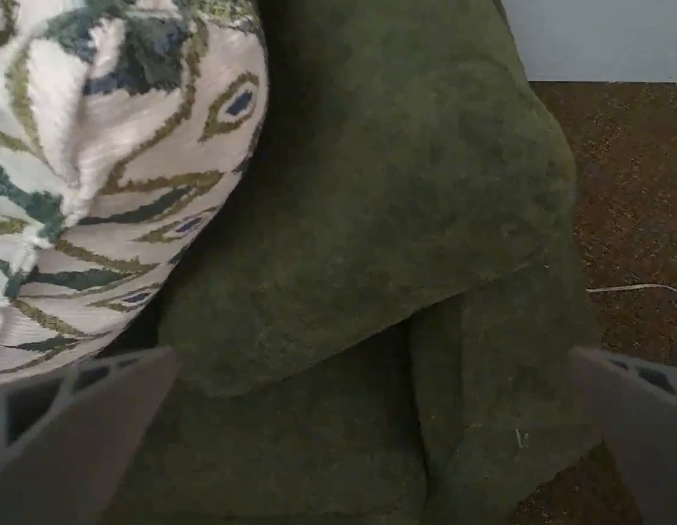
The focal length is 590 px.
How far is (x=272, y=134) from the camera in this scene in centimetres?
33.9

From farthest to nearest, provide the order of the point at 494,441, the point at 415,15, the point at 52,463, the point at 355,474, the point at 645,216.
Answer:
the point at 645,216, the point at 355,474, the point at 494,441, the point at 415,15, the point at 52,463

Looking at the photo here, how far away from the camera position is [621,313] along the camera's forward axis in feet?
3.499

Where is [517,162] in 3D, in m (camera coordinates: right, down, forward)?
(0.084, -0.046, 0.266)

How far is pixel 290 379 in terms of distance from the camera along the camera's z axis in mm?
449

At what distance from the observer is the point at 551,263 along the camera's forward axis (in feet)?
1.267

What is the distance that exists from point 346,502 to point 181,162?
30.2 centimetres

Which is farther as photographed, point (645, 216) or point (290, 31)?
point (645, 216)

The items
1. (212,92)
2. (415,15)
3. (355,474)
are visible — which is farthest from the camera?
(355,474)

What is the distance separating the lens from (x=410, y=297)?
1.066 feet

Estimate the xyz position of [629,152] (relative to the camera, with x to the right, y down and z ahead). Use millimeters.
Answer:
(680, -250, 1280)

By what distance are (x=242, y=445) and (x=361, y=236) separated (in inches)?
8.54

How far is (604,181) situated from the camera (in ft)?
4.045

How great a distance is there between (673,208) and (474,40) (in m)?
1.096

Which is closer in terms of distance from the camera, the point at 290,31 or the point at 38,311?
the point at 38,311

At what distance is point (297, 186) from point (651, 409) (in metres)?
0.243

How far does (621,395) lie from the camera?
0.100m

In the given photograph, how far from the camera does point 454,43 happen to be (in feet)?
0.999

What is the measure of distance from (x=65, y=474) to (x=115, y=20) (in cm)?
15.5

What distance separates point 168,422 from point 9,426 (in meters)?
0.388

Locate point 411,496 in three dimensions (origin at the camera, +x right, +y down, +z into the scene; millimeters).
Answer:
(53, 176, 437)

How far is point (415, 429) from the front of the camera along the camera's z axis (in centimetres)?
44.8
